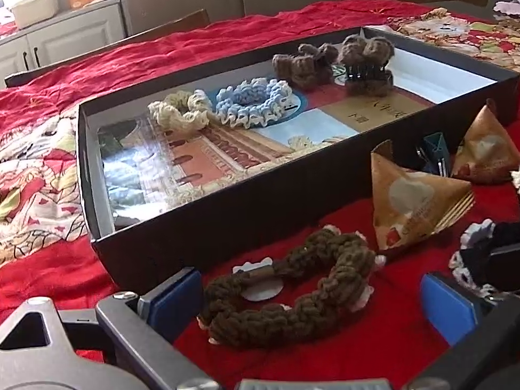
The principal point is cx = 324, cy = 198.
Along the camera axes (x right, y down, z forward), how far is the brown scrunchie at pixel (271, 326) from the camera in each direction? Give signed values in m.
(-0.018, 0.058, 0.146)
